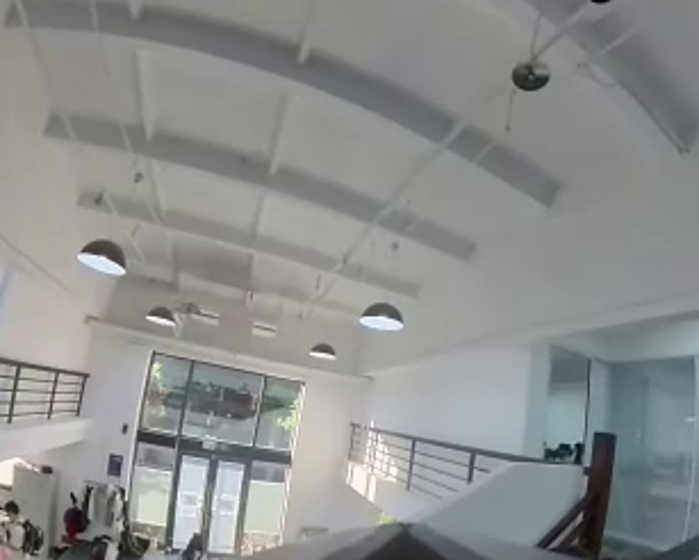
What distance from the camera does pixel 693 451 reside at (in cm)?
211.9

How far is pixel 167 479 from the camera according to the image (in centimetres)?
556.0

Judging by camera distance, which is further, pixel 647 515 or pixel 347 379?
pixel 347 379

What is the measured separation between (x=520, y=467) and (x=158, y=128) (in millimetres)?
4363

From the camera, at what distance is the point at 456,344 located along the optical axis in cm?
393.4

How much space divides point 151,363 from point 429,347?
5.102 meters

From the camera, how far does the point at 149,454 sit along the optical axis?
5609 millimetres

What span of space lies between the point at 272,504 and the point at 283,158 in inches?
235.75

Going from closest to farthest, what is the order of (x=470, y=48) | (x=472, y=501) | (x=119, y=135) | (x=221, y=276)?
(x=472, y=501), (x=470, y=48), (x=119, y=135), (x=221, y=276)

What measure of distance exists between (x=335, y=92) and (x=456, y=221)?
2019mm

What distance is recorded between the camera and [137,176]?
130.54 inches

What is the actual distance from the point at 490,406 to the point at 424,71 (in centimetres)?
313.5

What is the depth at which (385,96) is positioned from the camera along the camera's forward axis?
269.9cm

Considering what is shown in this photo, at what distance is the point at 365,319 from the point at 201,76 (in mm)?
2658

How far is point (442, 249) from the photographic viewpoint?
4094mm

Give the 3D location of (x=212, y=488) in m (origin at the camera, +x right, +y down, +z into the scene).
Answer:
(-2.747, 3.795, 5.681)

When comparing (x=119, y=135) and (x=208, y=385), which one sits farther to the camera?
(x=208, y=385)

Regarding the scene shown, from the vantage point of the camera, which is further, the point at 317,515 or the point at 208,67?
the point at 317,515

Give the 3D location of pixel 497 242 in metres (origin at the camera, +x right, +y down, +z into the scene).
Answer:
(1.689, -0.486, 3.828)

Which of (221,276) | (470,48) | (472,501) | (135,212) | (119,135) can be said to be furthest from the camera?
(221,276)

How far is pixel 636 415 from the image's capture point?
9.588 ft

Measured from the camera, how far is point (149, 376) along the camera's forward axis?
5984 mm

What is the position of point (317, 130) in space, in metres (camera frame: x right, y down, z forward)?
(-0.307, -1.365, 3.194)
